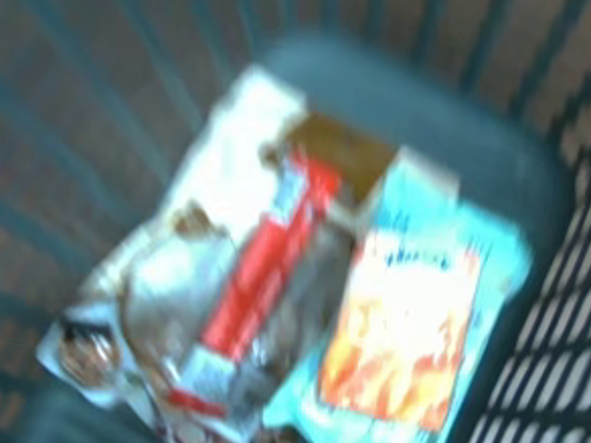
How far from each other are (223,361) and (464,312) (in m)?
0.148

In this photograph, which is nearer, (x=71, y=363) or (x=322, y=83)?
(x=71, y=363)

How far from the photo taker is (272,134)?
41.8cm

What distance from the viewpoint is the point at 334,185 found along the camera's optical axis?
393 millimetres

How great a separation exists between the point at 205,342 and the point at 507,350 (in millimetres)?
170

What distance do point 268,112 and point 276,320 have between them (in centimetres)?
14.0

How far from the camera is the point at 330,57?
44.6 cm

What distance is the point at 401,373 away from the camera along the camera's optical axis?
264 mm

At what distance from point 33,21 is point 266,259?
0.173 metres

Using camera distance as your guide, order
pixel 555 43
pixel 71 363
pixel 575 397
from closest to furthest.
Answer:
pixel 575 397, pixel 555 43, pixel 71 363

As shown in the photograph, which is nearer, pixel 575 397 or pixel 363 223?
pixel 575 397

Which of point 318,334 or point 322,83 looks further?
point 322,83

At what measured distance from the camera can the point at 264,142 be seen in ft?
1.359

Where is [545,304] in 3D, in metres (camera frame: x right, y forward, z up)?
(0.141, 0.357, -0.047)

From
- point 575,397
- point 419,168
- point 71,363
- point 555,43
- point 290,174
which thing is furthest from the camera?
point 419,168

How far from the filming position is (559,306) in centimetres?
33.5

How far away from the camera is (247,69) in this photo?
0.441 m

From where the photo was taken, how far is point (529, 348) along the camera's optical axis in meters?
0.344

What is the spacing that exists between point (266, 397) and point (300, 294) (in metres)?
0.060

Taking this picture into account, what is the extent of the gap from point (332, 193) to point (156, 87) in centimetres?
11.4

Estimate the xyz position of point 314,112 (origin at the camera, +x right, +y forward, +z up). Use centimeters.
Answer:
(1.4, 43.6, 7.1)

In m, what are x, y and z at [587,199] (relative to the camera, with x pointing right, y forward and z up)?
(0.171, 0.371, 0.013)

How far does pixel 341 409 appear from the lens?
0.272 m
